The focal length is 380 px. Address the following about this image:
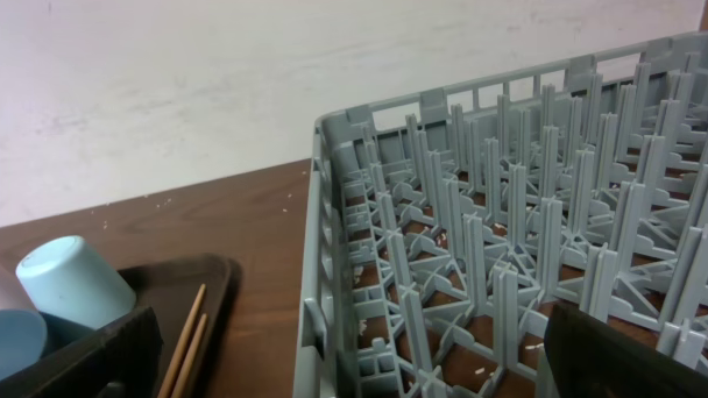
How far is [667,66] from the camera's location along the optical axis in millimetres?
457

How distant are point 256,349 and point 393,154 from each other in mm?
293

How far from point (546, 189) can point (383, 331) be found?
0.660 feet

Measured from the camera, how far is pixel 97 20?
50.5 centimetres

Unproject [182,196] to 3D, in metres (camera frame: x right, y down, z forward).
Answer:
(-0.272, -0.005, 0.596)

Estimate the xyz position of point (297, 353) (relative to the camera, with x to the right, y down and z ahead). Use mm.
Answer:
(-26, 71, 174)

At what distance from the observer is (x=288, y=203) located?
50.4cm

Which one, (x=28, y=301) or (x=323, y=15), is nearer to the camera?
(x=28, y=301)

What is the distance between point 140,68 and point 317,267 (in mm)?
480

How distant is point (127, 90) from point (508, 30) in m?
0.557

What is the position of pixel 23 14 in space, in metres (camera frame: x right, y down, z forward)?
(-0.439, -0.245, 0.499)

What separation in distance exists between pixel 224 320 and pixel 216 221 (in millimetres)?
192

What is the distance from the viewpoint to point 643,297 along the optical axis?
0.268m

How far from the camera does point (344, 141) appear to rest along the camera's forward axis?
48.0 centimetres

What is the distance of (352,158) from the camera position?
48.9 cm

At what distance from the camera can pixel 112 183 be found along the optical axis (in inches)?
24.40

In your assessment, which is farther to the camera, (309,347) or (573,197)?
(573,197)

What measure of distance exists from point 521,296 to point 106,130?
0.613m

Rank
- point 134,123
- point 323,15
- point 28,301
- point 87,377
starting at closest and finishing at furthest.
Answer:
point 87,377 < point 28,301 < point 323,15 < point 134,123

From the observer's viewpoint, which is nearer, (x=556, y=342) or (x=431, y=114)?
(x=556, y=342)

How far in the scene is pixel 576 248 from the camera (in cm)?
30.4

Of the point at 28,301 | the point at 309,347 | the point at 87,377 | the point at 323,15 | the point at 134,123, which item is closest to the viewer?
the point at 87,377

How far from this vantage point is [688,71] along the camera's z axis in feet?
1.485
